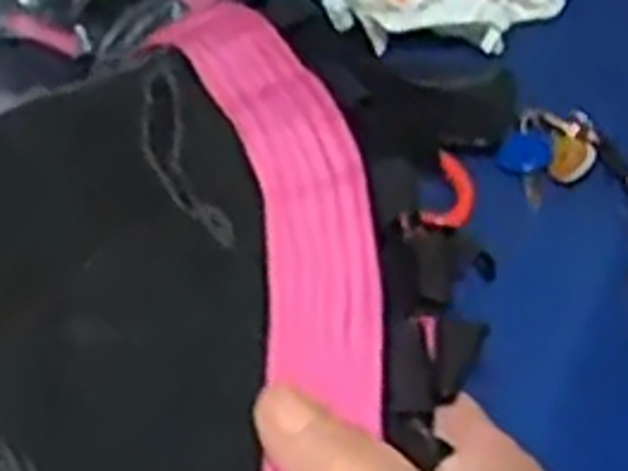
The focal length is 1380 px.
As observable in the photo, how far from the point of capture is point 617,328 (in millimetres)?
733

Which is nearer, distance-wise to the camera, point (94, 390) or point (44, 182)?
point (94, 390)

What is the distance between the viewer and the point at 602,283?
2.416 feet

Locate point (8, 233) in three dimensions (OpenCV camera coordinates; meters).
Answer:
(-0.110, 0.000, 0.520)

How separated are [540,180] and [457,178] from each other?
4.5cm

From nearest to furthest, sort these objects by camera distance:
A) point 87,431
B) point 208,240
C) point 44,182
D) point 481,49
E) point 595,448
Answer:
point 87,431
point 208,240
point 44,182
point 595,448
point 481,49

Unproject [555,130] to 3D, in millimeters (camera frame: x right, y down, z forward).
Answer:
(131, -58, 750)

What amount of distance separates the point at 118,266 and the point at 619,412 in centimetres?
32.7

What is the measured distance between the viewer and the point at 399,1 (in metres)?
0.836

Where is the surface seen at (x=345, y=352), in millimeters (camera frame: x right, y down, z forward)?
(9, 36, 422)

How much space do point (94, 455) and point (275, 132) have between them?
0.482ft

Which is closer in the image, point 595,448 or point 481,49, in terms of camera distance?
point 595,448

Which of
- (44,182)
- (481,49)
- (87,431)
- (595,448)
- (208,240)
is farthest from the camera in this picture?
(481,49)

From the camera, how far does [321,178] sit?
48.1cm

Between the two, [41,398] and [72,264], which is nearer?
[41,398]

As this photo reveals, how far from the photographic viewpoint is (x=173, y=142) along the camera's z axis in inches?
21.39

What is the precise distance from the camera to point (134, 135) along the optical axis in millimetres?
555

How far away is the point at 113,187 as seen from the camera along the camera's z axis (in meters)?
0.533

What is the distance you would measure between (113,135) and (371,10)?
0.326 m

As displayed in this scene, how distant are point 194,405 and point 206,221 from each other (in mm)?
87

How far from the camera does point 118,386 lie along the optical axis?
44.6 cm

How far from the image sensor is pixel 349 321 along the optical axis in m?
0.430
